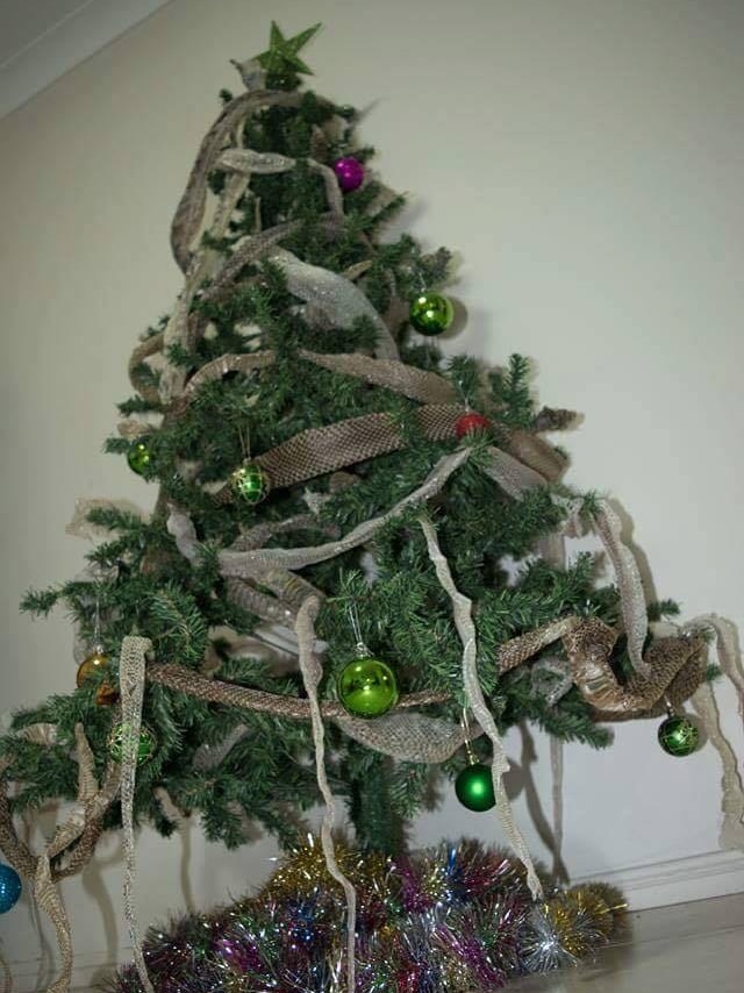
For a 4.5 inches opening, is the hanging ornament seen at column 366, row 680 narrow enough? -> Yep.
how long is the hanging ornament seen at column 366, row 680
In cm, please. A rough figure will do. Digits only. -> 15
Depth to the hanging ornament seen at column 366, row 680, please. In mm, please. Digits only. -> 1738
